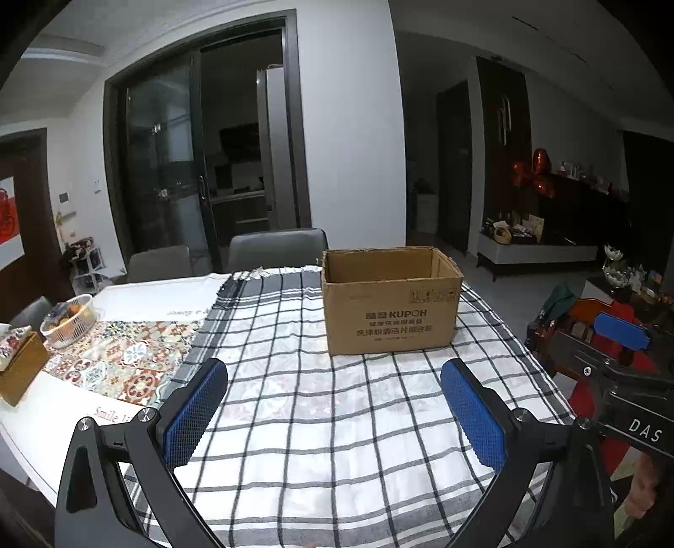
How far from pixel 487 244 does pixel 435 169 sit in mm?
1677

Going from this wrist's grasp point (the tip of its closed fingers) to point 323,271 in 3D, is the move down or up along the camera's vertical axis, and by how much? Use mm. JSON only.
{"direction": "up", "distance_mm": 61}

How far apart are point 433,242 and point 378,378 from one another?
3204 mm

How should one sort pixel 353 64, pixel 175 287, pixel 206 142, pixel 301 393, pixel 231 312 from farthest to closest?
1. pixel 206 142
2. pixel 353 64
3. pixel 175 287
4. pixel 231 312
5. pixel 301 393

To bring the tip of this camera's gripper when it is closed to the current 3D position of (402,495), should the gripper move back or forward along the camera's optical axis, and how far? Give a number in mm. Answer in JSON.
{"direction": "forward", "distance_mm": 92}

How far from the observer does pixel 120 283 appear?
1539 mm

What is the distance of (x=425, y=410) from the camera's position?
33.5cm

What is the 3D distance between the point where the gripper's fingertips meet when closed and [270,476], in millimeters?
253

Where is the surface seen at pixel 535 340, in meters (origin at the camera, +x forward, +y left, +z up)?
(0.523, -0.533, -0.142)

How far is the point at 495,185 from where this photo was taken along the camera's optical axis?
2.11 metres

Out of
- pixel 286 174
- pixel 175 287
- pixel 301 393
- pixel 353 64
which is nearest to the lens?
pixel 301 393

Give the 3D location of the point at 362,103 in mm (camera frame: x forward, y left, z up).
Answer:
(1224, -163, 1058)

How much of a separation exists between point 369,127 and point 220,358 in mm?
1418

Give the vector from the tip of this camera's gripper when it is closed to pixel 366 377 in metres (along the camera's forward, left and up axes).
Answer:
(0.282, -0.055, -0.116)

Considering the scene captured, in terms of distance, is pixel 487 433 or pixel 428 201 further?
pixel 428 201

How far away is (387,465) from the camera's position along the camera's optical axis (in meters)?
0.27

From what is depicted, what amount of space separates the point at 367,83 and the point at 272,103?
24.77 inches

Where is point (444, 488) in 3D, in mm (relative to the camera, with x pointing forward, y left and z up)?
(219, -133, -242)

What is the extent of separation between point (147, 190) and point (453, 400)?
2141 mm

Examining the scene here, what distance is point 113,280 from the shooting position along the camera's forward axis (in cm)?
154.8

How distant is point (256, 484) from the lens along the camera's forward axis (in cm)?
24.3

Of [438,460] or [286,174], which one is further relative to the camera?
[286,174]

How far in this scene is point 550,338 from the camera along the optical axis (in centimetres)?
47.8

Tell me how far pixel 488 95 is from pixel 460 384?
289.1cm

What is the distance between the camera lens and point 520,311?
1704 millimetres

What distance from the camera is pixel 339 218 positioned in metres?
1.55
